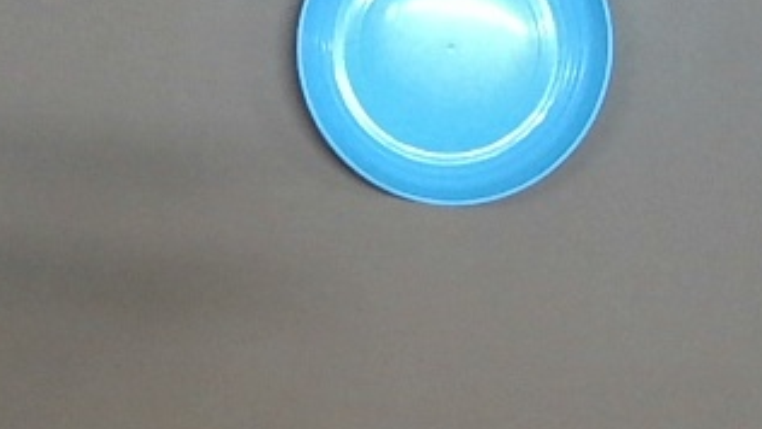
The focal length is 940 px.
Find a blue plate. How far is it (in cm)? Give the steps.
Pixel: (456, 27)
Edge pixels: (297, 46), (611, 46)
Size in pixels = 611 - 297 = 314 px
True size ~ 19.7 cm
Distance from the camera = focal length * true size / size in pixels = 940 * 19.7 / 314 = 59.0 cm
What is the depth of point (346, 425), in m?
0.628
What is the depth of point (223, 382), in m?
0.621
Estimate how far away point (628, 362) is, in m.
0.630
